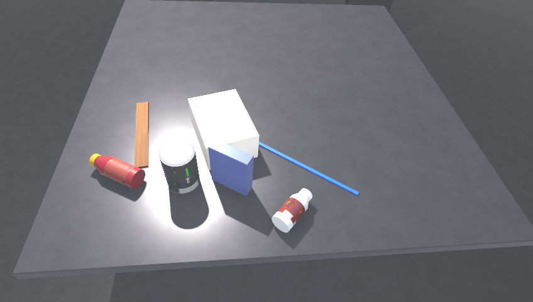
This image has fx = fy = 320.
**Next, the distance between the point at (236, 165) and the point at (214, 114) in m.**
roughly 0.179 meters

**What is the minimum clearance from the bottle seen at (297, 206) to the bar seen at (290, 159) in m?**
roughly 0.075 meters

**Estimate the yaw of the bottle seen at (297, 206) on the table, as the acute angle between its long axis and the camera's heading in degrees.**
roughly 34 degrees

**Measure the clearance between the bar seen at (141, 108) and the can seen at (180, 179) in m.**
roughly 0.060 meters

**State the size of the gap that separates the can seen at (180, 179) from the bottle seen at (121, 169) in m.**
roughly 0.050 meters

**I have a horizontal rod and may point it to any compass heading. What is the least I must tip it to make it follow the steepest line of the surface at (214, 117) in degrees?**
roughly 0 degrees

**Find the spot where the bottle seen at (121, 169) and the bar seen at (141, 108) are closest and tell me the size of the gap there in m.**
roughly 0.013 meters

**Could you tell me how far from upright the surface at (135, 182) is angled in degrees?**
roughly 0 degrees

